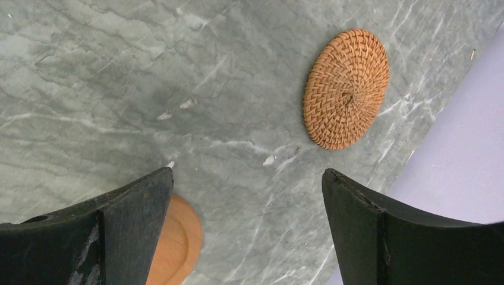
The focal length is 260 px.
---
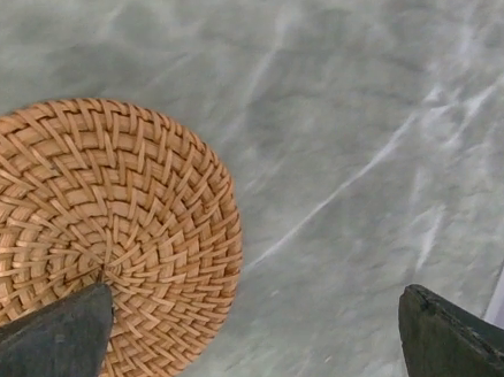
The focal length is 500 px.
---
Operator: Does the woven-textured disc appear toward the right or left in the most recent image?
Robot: Left.
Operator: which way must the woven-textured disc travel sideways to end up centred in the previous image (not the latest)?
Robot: Left.
